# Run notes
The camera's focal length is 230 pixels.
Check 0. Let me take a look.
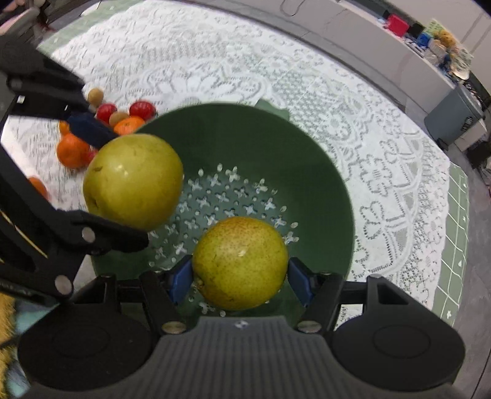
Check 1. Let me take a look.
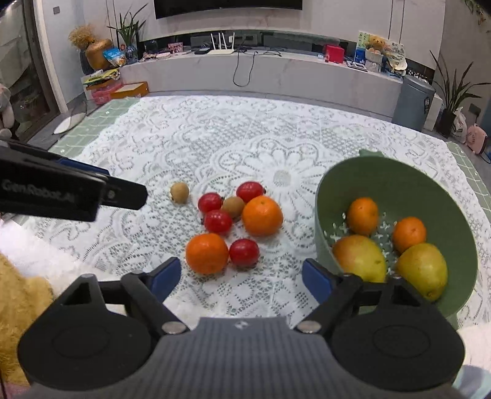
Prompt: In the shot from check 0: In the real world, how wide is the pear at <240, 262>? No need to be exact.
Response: 5 centimeters

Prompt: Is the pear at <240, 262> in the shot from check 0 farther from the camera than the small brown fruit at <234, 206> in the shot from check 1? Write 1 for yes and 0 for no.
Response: 0

